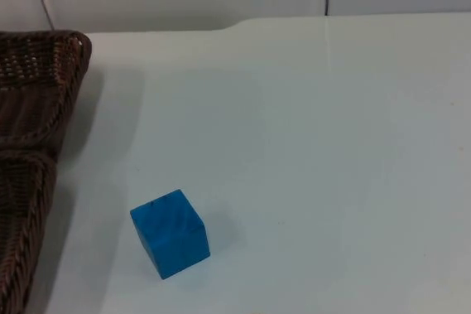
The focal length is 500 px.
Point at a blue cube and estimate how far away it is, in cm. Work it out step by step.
Position in the image: (171, 231)
Edges: (155, 199), (189, 266)
Size in pixels = √((189 − 155)² + (266 − 199)²) = 75 px
Actual size ≈ 6.7 cm
Distance from the camera = focal length × actual size / size in pixels = 500 × 6.7 / 75 = 44.7 cm
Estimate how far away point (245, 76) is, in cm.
63.8
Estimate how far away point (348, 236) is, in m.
0.476
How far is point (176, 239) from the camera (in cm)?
42.3
